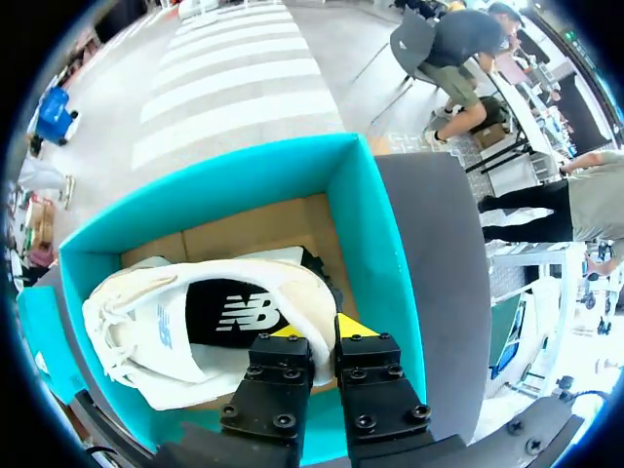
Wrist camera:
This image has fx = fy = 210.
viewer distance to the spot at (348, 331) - 91 millimetres
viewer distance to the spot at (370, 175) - 149 millimetres
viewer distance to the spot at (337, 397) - 231 millimetres
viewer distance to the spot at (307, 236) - 268 millimetres
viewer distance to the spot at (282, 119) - 1105 millimetres
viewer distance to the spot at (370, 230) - 176 millimetres
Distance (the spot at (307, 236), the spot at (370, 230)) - 112 millimetres
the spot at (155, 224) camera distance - 174 millimetres
